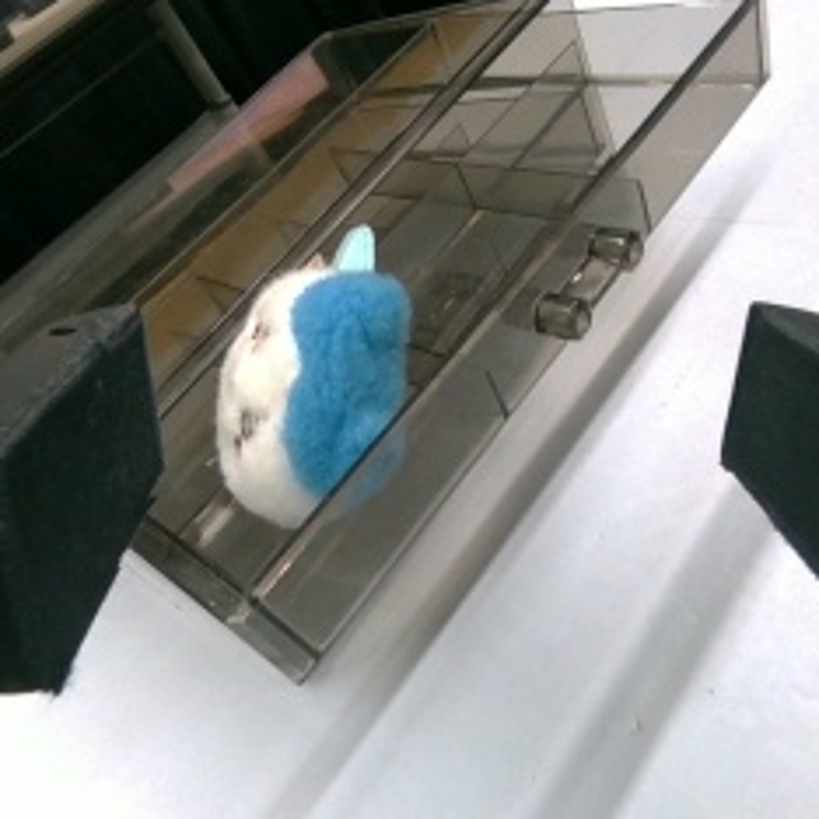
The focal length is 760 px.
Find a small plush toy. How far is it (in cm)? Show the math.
Position in the image: (316, 355)
Opposite edges: (225, 474), (393, 277)
Span in the image = √((393 - 225)² + (474 - 277)²) = 259 px
Actual span ≈ 6.2 cm
Depth = focal length · actual span / span in the image = 760 · 6.2 / 259 = 18.2 cm
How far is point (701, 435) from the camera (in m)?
0.240
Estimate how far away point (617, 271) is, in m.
0.185
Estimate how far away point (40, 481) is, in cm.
7.5
